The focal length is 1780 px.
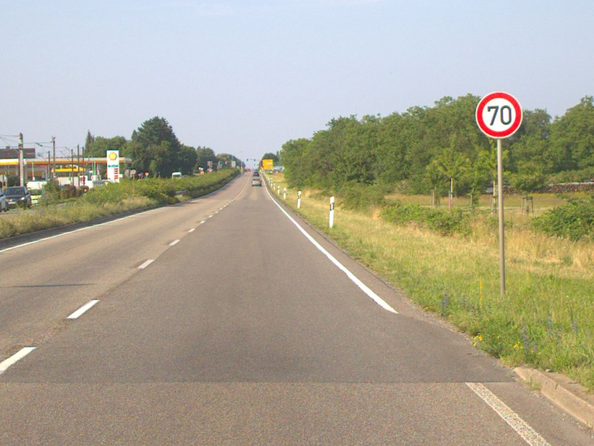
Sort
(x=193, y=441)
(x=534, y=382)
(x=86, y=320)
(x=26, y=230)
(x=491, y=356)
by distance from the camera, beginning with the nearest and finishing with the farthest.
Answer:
(x=193, y=441), (x=534, y=382), (x=491, y=356), (x=86, y=320), (x=26, y=230)

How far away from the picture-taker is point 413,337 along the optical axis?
17631mm

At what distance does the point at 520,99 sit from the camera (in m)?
22.8

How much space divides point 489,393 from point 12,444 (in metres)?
3.98

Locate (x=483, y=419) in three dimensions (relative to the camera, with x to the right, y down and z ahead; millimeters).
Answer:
(1207, 1257, 11564)

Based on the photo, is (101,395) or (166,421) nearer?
(166,421)

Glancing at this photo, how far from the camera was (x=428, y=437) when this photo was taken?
10.9m

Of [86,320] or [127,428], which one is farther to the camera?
[86,320]

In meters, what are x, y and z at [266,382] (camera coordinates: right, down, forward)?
(-0.23, 1.21, 13.65)

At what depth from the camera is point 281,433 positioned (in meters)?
11.0

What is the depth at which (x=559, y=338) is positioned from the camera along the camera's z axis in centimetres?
1669

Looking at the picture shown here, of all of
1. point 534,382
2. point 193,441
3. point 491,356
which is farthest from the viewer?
point 491,356

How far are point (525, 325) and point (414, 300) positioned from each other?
5730mm

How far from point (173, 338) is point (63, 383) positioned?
3928 millimetres

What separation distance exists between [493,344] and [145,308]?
7427 millimetres

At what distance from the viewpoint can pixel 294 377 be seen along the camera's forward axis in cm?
1386

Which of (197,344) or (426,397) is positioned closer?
(426,397)

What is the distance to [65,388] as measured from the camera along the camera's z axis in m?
13.1

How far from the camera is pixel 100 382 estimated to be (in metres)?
13.6

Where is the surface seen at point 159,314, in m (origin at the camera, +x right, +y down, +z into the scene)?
(-1.60, 1.06, 20.72)

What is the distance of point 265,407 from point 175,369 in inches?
99.5

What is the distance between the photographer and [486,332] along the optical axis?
1703 cm

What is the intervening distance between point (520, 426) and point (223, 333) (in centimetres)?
717
